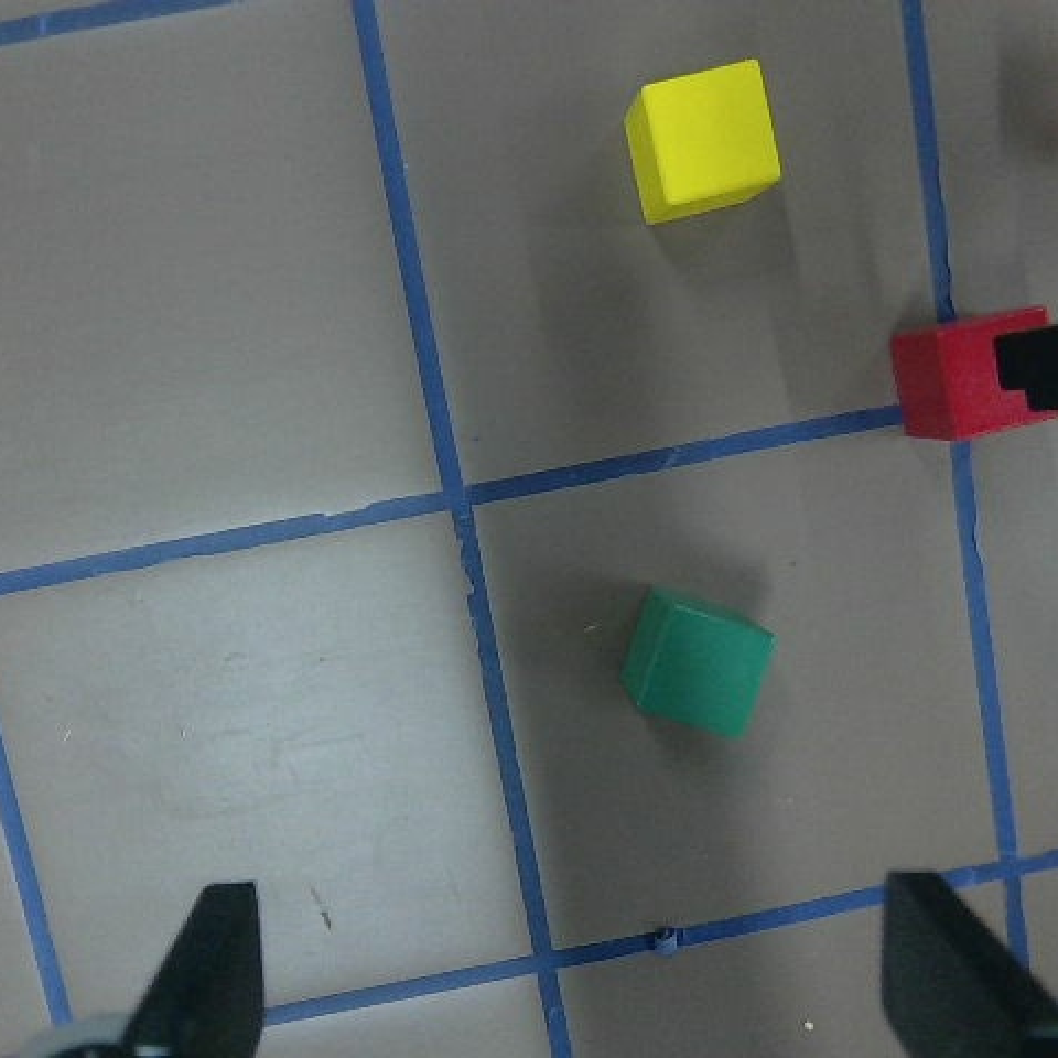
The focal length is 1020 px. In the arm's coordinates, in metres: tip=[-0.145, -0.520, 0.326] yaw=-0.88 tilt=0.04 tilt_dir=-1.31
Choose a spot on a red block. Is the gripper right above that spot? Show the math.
Red block: pixel (946, 364)
Going straight down, the gripper lands at: (485, 570)
Error right in the image: about 0.196 m
Error up in the image: about 0.092 m
Image right, in the arm's axes = (cos(yaw), sin(yaw)) = (cos(-0.88), sin(-0.88)) = (0.637, -0.771)
Image up, in the arm's axes = (-sin(yaw), cos(yaw)) = (0.771, 0.637)
Move = error right * image right + error up * image up = 0.196 * (0.637, -0.771) + 0.092 * (0.771, 0.637) = (0.196, -0.093) m
Goal = tip + move = (-0.145, -0.520) + (0.196, -0.093) = (0.051, -0.613) m
Distance to move = sqrt(0.196^2 + (-0.093)^2) = 0.217 m
Lined up (within 0.02 m)? 0.217 >= 0.02, so no
